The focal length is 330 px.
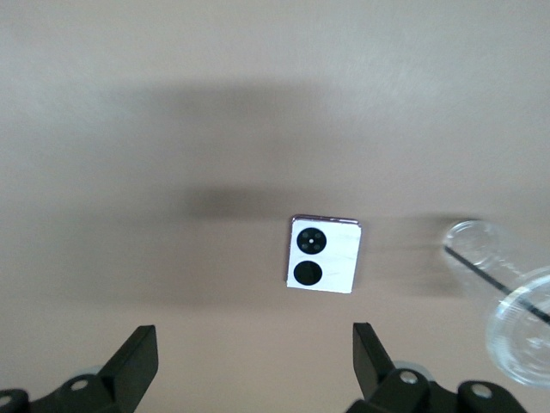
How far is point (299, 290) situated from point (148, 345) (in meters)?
0.28

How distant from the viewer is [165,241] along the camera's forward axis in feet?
1.29

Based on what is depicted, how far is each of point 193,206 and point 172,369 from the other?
245 millimetres

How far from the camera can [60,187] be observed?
1.254 feet

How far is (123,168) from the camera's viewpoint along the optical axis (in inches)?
14.52

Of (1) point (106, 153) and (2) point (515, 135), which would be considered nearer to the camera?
(2) point (515, 135)

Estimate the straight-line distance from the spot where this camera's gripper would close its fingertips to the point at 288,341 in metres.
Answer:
0.28

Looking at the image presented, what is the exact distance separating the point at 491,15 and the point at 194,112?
0.949ft

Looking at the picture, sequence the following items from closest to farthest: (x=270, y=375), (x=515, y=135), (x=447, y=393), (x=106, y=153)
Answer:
(x=447, y=393)
(x=515, y=135)
(x=106, y=153)
(x=270, y=375)

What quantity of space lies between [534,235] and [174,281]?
41.3 cm

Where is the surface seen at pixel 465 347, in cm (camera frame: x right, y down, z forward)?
(23.2, 17.2, 40.7)

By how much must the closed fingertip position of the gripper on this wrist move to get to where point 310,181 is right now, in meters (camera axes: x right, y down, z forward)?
(0.047, -0.088, 0.194)

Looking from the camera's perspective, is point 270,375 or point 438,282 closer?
point 438,282

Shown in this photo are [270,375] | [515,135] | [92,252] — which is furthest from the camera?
[270,375]

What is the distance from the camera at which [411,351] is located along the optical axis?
0.41m

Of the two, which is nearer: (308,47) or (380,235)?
(308,47)

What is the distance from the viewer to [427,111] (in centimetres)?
32.4

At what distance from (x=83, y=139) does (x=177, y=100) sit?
0.385ft

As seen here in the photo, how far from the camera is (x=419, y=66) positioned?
0.31m

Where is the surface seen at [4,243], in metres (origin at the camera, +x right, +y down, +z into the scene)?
(-0.341, 0.044, 0.412)

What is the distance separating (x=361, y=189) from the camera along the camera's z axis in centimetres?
35.6

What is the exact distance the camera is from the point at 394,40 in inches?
12.05

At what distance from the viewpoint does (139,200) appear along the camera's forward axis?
1.246 ft

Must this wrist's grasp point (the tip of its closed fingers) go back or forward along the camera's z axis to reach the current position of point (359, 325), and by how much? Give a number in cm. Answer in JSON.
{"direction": "back", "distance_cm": 2.4}

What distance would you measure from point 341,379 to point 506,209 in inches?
11.37

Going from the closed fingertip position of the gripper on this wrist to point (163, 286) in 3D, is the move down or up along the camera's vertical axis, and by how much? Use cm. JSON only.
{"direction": "down", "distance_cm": 3.9}

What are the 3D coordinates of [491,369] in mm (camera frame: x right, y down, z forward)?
(270, 203, 414)
